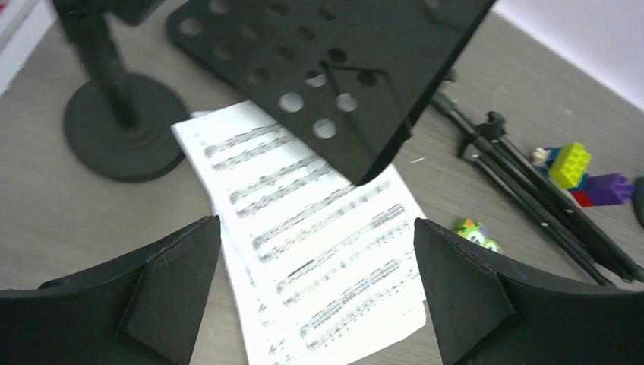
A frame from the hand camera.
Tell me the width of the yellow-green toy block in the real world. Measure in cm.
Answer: 4.0
